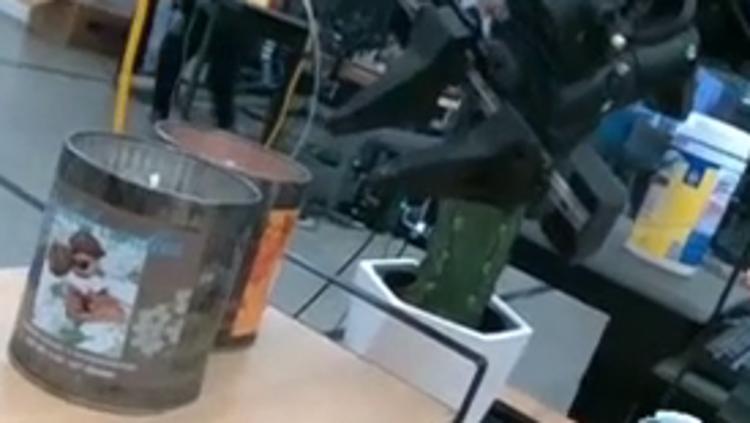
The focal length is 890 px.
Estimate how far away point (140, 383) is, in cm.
33.5
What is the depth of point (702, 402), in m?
1.061
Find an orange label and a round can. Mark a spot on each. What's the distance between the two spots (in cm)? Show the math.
Orange label: at (255, 317), depth ≈ 42.9 cm
Round can: at (151, 211), depth ≈ 31.0 cm
Gap in the image plane ≈ 4.0 cm
Depth gap = 42.9 - 31.0 = 11.9 cm
Distance = sqrt(gap in the image plane^2 + depth gap^2) = sqrt(4.0^2 + 11.9^2) = 12.6 cm
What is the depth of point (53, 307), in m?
0.323
